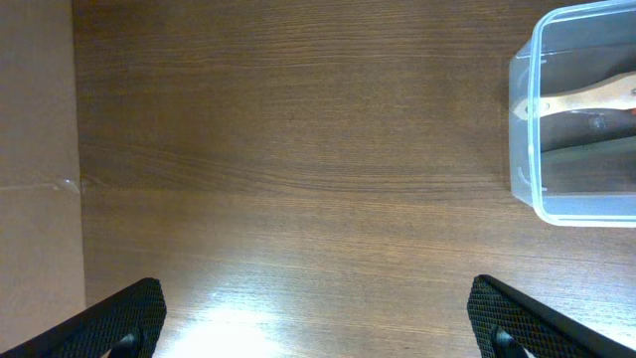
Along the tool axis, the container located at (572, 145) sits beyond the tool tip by 26.8cm.
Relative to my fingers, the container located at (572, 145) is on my right.
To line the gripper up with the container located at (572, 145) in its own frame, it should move 28.3cm right and 5.0cm down.
